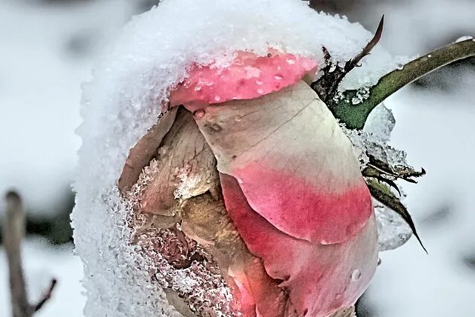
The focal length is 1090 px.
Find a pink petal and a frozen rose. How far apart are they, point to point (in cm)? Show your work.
Pink petal: at (291, 164), depth ≈ 15.6 cm
Frozen rose: at (254, 212), depth ≈ 15.5 cm
Offset in the image plane ≈ 0.9 cm
Depth offset = 15.6 − 15.5 = 0.1 cm
Total distance = √(offset in the image plane² + depth offset²) = √(0.9² + 0.1²) = 0.9 cm
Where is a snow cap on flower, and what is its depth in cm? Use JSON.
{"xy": [217, 205], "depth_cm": 15.7}
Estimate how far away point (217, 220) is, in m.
0.16
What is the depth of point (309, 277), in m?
0.16
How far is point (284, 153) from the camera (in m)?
0.15
